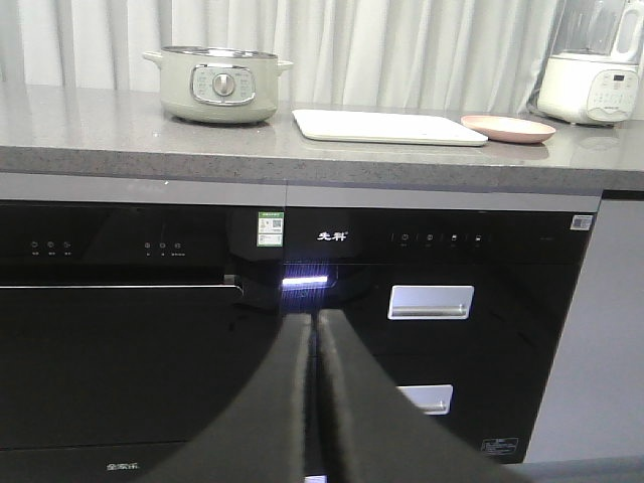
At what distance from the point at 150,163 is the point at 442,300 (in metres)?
0.59

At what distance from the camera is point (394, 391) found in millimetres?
82

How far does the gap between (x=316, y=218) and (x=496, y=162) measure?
32.9 cm

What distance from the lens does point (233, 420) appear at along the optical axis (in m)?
0.07

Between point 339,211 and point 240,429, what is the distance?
79.9 cm

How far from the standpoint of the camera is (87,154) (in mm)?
763

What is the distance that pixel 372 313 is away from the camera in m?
0.95

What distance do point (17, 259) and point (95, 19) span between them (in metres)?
0.73

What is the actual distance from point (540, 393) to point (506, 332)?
196mm

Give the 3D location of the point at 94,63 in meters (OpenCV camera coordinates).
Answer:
(-0.558, -0.409, 1.309)

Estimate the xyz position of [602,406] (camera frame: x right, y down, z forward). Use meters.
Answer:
(0.662, 0.418, 1.124)

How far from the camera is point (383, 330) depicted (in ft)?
3.19

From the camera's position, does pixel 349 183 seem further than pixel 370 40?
No

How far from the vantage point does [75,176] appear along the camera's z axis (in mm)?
778

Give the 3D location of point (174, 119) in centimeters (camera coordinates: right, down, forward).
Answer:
(-27.1, -20.6, 101.6)

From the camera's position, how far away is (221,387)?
0.97m

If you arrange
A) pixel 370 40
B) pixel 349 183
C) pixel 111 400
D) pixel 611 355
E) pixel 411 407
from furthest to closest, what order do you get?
pixel 370 40, pixel 611 355, pixel 111 400, pixel 349 183, pixel 411 407

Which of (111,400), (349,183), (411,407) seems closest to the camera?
(411,407)

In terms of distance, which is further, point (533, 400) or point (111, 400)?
point (533, 400)

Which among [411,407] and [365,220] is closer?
[411,407]

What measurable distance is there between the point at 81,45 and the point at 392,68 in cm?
83.2

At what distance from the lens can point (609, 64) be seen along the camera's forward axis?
1.26m

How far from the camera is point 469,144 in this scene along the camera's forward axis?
0.97 m
